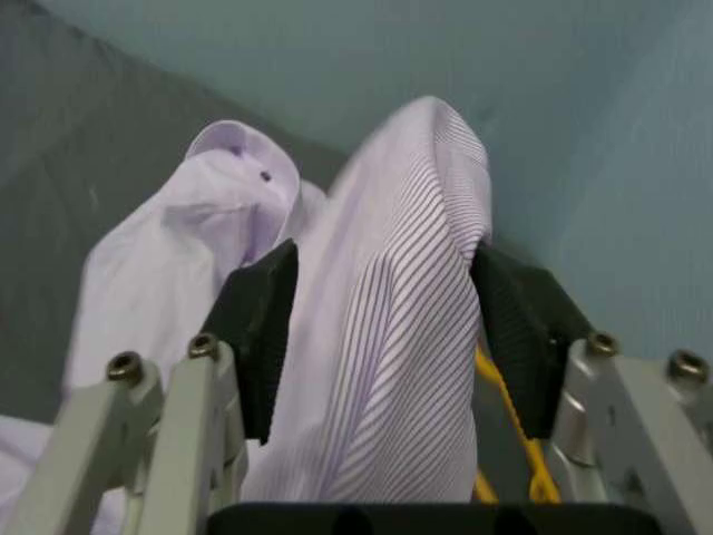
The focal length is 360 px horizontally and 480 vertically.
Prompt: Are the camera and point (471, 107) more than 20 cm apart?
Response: yes

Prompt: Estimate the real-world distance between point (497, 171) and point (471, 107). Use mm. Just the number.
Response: 88

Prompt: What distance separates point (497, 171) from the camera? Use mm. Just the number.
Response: 561

